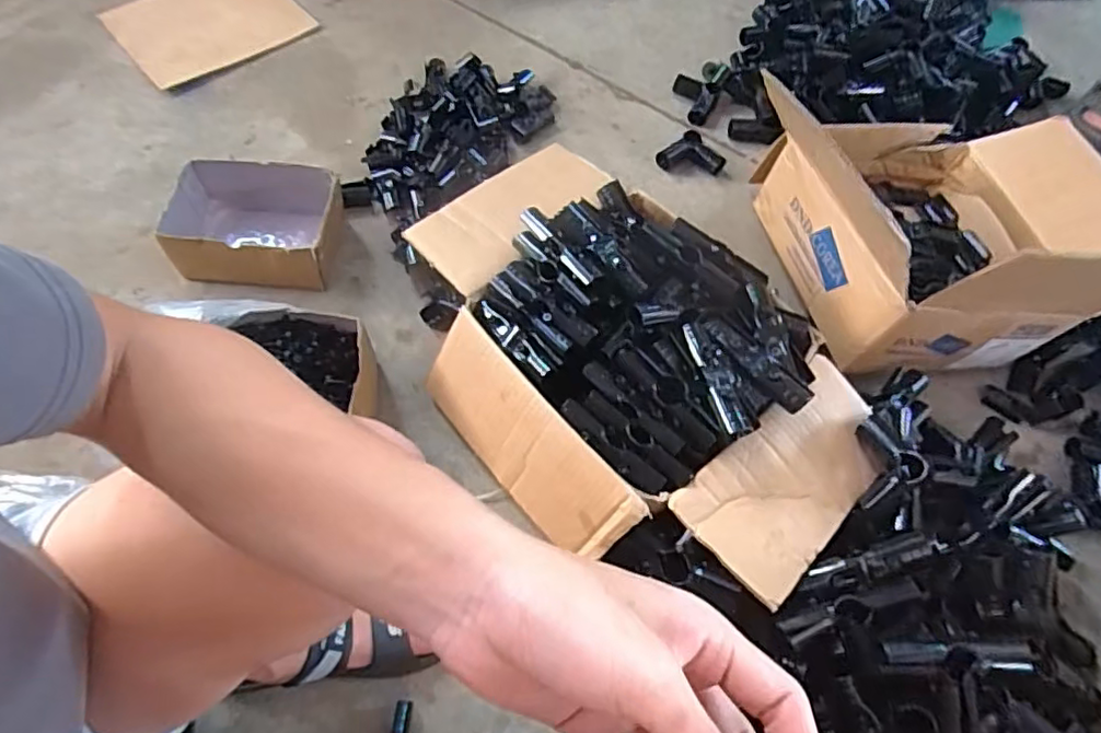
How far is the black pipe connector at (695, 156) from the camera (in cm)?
106.2
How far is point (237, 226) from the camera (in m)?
0.86
